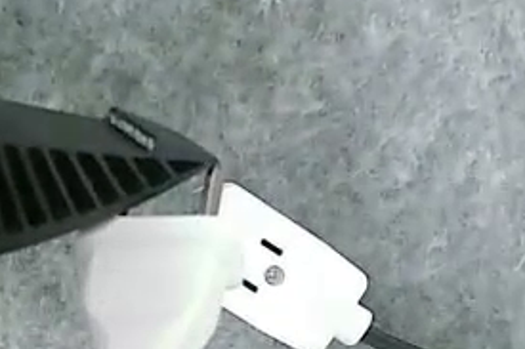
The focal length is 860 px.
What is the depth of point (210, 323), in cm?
12.5
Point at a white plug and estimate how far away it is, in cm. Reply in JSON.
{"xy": [151, 296], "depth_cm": 12.0}
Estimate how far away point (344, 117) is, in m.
0.25
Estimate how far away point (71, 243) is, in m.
0.24
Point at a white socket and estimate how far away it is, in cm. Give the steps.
Location: (296, 285)
Edges: (251, 324), (312, 232)
Size in the image = √((312 − 251)² + (324 − 232)²) = 110 px
True size ≈ 3.0 cm
Depth = focal length × true size ÷ size in the image = 860 × 3.0 ÷ 110 = 23.5 cm
